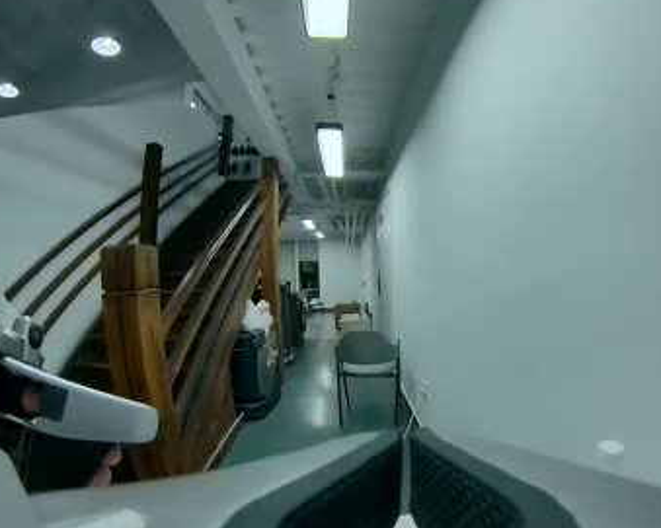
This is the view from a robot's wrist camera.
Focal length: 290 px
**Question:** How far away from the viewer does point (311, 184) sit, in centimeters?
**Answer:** It's roughly 427.8 cm from the lens.

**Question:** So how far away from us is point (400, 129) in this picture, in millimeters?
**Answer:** It's about 2539 mm away.

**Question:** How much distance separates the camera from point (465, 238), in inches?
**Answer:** 42.9 in from the camera.

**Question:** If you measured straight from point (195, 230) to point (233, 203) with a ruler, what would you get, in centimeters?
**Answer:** Close to 106.1 cm.

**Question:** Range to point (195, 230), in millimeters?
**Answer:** Looks like 4091 mm.

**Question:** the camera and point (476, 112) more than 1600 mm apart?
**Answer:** no

